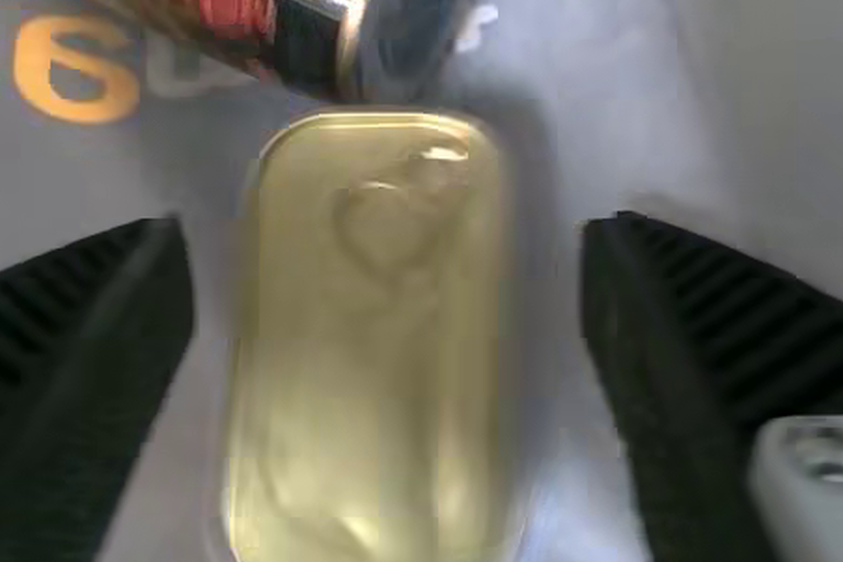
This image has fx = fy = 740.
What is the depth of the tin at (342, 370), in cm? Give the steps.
Actual size ≈ 5.6 cm
Edge pixels: (232, 370), (506, 370)
Size in pixels = 506 - 232 = 274 px
Depth = focal length × actual size / size in pixels = 740 × 5.6 / 274 = 15.1 cm
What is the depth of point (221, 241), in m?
0.205
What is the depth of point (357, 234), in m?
0.157
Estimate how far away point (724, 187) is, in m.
0.197
